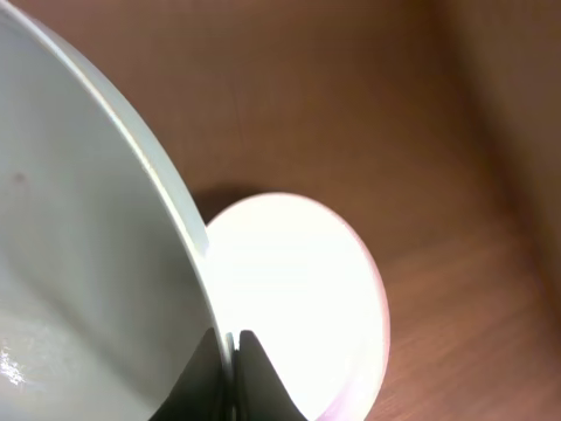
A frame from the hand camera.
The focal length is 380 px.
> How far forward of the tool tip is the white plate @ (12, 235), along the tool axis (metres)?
Measured along the approach axis, the fingertips are short of the white plate @ (12, 235) by 0.032 metres.
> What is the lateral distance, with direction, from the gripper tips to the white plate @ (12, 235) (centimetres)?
With respect to the gripper tips, the lateral displacement of the white plate @ (12, 235) is 6.8 centimetres to the left.
